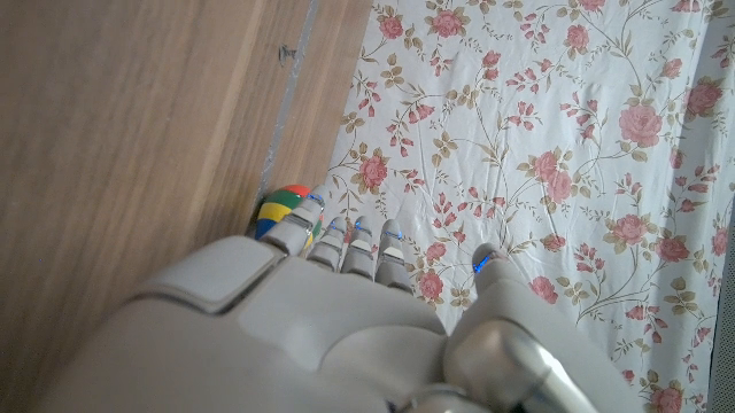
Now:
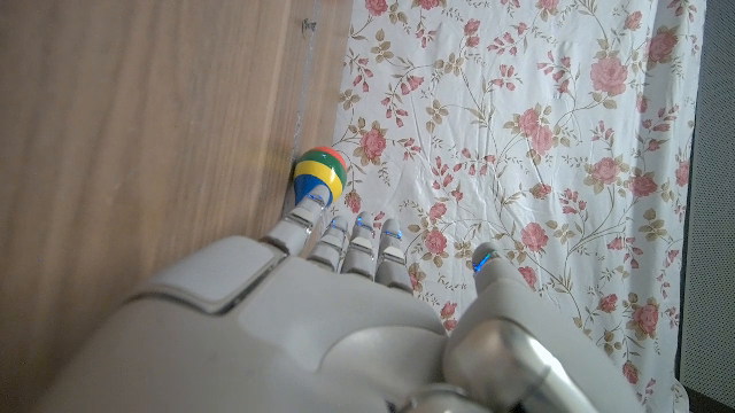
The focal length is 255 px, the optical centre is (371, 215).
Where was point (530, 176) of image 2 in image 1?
[542, 224]
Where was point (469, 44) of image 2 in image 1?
[486, 76]
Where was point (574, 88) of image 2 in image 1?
[600, 135]
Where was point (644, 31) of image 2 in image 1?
[684, 80]
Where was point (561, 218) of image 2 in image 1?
[574, 275]
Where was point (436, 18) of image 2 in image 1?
[454, 47]
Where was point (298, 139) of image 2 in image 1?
[267, 175]
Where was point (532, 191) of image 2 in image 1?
[543, 241]
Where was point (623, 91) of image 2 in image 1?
[655, 143]
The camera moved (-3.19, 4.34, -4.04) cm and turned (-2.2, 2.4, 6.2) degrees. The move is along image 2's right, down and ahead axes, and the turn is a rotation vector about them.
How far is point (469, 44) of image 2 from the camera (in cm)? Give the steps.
Same point in image 1: (486, 76)
Lens distortion: small, but non-square pixels can throw off triangulation
Depth ≈ 57.4 cm
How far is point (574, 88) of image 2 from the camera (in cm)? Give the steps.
Same point in image 1: (600, 135)
Lens distortion: small, but non-square pixels can throw off triangulation
Depth ≈ 58.1 cm
